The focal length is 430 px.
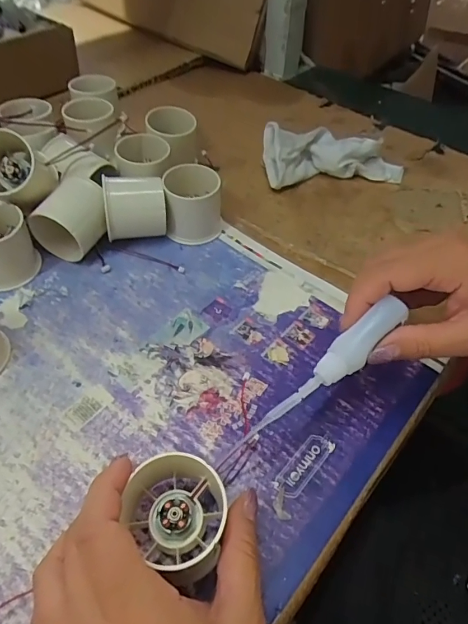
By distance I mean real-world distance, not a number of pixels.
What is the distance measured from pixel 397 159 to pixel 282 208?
0.184 meters

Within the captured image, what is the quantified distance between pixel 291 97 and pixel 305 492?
54.0 centimetres

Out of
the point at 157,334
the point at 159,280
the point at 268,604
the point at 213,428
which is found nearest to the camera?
the point at 268,604

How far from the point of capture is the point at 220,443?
0.277 metres

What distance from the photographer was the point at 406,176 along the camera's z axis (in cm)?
48.8

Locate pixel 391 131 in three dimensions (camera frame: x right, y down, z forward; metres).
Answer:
(0.199, -0.228, 0.551)

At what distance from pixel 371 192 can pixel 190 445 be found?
1.113ft

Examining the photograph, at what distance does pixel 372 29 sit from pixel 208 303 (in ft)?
3.280

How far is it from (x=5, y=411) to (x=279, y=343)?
0.195 meters

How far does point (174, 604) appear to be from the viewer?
170 millimetres

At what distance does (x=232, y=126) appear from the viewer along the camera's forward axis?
0.532 meters

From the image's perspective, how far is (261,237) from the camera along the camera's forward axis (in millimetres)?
413

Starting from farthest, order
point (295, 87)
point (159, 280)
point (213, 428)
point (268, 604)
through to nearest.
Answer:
point (295, 87) → point (159, 280) → point (213, 428) → point (268, 604)

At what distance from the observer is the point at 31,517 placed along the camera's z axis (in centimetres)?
24.6

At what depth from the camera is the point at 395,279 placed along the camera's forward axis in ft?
0.819

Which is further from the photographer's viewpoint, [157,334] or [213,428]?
[157,334]

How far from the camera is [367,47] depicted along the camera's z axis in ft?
3.697

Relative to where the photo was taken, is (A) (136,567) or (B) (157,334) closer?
(A) (136,567)

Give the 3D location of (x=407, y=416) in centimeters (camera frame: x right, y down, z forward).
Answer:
(11.8, 7.1, 29.7)

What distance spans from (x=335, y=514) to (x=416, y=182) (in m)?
0.377

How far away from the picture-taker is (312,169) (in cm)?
48.0

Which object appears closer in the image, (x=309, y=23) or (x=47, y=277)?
(x=47, y=277)

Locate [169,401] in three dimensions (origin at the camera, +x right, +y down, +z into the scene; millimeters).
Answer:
(-44, 61, 295)
